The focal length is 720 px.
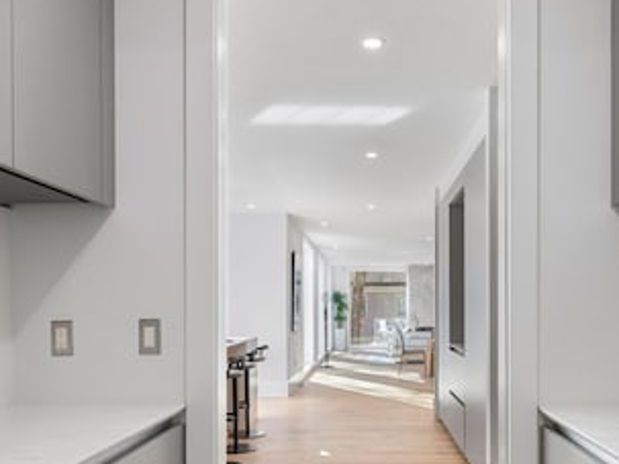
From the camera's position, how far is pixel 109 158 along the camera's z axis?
222cm

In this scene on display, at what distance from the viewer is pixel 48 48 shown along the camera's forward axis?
186 centimetres

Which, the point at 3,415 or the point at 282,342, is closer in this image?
the point at 3,415

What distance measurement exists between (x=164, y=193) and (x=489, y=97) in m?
2.51

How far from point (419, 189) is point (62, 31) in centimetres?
576

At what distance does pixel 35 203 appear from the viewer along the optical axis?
87.7 inches

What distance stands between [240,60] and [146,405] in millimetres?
2062

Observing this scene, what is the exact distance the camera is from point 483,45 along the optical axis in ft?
11.2

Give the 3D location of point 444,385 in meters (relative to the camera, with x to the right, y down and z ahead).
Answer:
(1.28, 1.45, 6.59)

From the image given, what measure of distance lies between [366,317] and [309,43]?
72.6ft

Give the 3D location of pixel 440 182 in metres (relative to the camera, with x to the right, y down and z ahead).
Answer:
(1.29, -0.47, 7.01)

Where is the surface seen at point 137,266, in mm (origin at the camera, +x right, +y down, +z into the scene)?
(-517, 112, 2229)

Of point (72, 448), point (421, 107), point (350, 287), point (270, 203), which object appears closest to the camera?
point (72, 448)

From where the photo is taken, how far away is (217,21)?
229cm

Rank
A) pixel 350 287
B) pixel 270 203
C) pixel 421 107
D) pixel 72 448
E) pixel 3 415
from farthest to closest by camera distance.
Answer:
pixel 350 287, pixel 270 203, pixel 421 107, pixel 3 415, pixel 72 448

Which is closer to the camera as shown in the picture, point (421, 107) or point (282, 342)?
point (421, 107)

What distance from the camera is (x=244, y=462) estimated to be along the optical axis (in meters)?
5.22

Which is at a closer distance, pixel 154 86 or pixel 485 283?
pixel 154 86

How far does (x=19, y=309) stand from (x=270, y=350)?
7.16 meters

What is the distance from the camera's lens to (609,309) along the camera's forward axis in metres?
2.10

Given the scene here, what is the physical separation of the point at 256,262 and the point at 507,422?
7.55 metres

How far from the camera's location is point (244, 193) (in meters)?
7.84

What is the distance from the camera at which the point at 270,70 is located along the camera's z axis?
3836 mm
